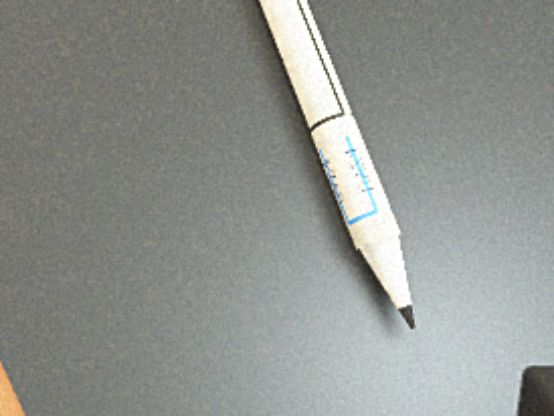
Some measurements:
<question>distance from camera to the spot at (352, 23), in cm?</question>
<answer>Depth: 19.5 cm.</answer>
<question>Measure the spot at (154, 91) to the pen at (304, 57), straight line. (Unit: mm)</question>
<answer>Looks like 28 mm.</answer>
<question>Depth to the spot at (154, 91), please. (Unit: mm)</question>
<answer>Around 179 mm.</answer>
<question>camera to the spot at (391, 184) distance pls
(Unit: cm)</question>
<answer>Depth: 18.6 cm.</answer>
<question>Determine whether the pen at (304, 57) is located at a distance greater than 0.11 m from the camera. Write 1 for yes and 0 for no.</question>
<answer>1</answer>
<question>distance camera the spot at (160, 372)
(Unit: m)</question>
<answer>I'd estimate 0.163 m.</answer>
